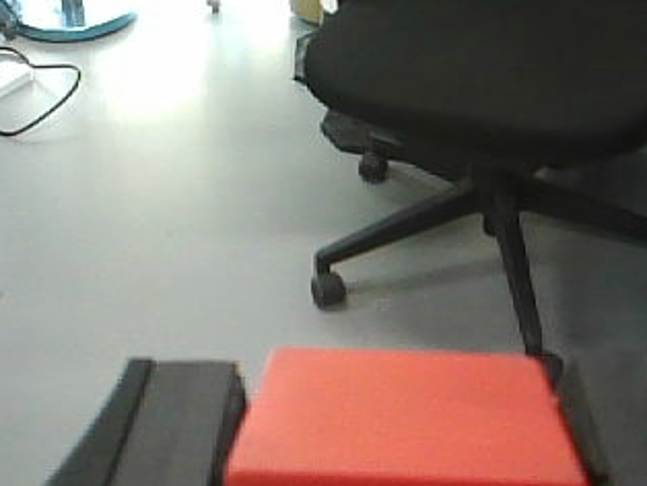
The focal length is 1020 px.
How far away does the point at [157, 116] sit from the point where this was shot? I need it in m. About 2.12m
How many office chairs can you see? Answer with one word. One
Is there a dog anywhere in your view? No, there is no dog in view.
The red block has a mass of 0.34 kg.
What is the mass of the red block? The red block has a mass of 0.34 kg.
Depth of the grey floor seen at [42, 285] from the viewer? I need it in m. About 1.69m
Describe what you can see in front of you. I see a smooth grey floor with a black wheeled office chair on the right. A red block is in the foreground beside a dark gripper finger. Toward the upper left there is a black cable and part of a round blue base, with bright light reflecting off the floor.
